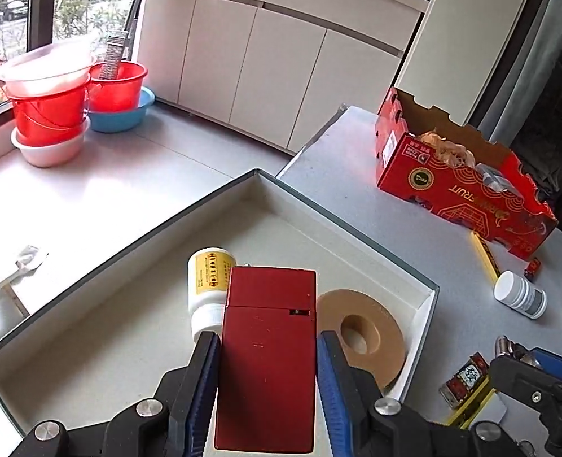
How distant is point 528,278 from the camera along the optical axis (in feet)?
1.387

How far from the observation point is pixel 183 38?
131.5 cm

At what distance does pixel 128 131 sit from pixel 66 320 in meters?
1.397

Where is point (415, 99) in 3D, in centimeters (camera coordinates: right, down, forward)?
(43.7, -42.2, 101.4)

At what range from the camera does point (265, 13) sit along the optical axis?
1.144m

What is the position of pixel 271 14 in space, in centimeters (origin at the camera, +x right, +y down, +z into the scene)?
(-2.7, -81.3, 114.1)

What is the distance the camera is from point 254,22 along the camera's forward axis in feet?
3.861

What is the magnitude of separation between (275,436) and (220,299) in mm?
113

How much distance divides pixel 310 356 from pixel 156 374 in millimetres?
126

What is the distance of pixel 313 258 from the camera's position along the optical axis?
1.029 feet

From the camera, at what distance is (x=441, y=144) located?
52.9cm

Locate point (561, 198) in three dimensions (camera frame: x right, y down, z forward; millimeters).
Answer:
(1275, -164, 1191)

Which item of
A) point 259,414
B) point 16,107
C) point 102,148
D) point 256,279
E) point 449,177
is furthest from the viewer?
point 102,148

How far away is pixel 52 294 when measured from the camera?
0.747 metres

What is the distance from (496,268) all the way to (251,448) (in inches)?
16.55

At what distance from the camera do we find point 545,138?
3.604 ft

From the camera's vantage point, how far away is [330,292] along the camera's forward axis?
0.865 feet

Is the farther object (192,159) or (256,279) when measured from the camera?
(192,159)

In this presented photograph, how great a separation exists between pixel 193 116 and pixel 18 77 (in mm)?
903

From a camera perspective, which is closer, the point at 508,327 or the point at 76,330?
the point at 76,330

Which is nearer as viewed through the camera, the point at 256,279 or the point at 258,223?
the point at 256,279

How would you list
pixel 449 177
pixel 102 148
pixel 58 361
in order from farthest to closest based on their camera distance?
pixel 102 148, pixel 449 177, pixel 58 361

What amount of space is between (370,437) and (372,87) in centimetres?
126.9
